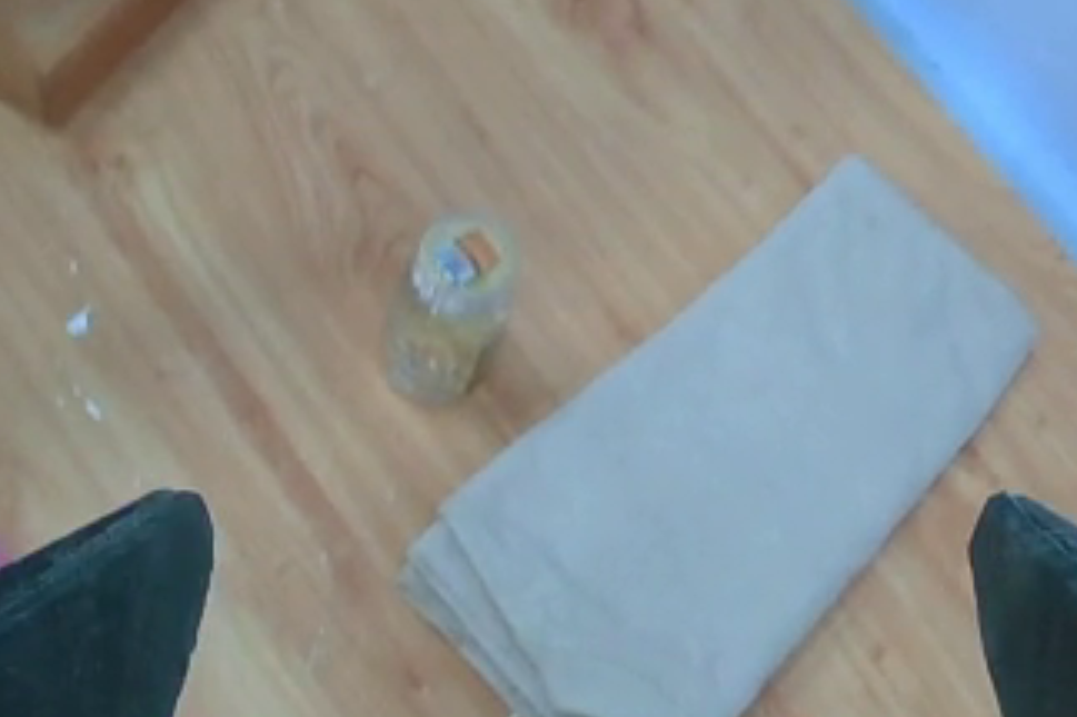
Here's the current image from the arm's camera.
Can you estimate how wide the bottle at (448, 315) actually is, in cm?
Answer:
4.4 cm
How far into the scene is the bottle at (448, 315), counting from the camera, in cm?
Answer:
52.3 cm
